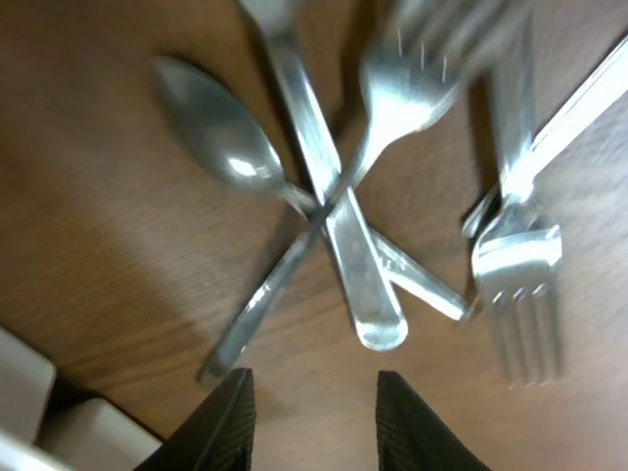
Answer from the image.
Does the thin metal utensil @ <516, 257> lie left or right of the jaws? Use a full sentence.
To line up with the thin metal utensil @ <516, 257>, the gripper must shift right.
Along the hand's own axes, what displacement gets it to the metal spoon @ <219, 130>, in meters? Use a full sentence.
The hand-frame displacement from the fingertips to the metal spoon @ <219, 130> is 0.027 m left, 0.047 m up and 0.053 m forward.
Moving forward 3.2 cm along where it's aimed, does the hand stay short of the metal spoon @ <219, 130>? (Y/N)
Y.
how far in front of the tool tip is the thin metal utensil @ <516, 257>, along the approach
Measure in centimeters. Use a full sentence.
The approach-axis offset between the TCP and the thin metal utensil @ <516, 257> is 5.9 cm.
